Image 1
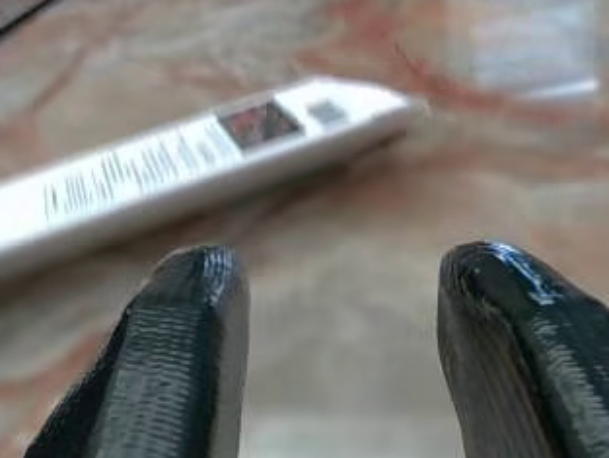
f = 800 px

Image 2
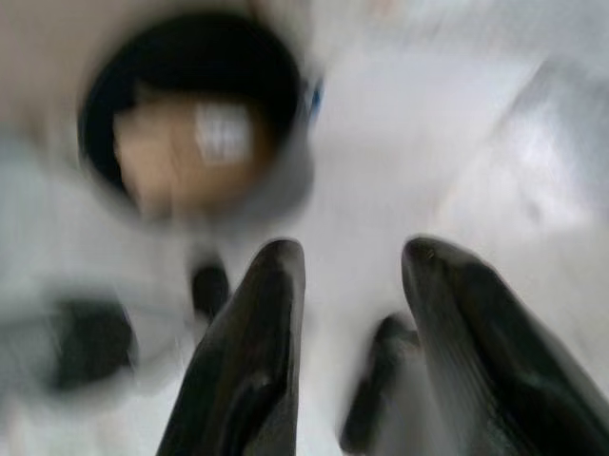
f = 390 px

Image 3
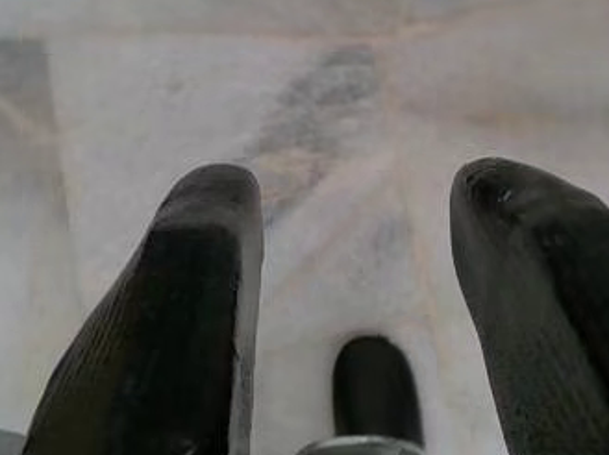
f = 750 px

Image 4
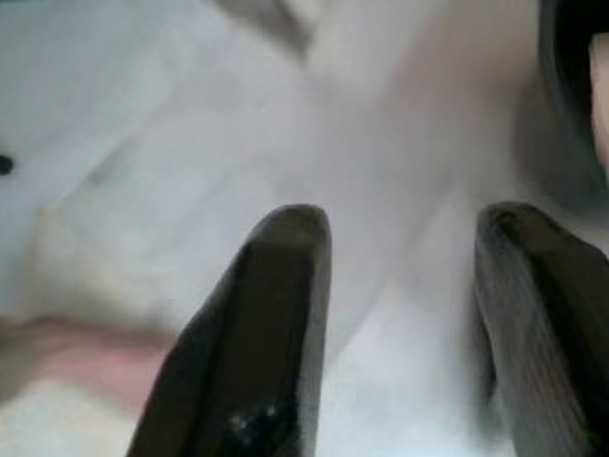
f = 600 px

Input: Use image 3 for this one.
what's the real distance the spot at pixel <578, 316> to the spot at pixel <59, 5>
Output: around 773mm
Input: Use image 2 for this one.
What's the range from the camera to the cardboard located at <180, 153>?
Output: around 541mm
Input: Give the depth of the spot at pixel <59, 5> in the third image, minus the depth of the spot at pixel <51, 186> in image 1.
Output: 403mm
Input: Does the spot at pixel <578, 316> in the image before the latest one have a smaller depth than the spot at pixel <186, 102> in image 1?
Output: yes
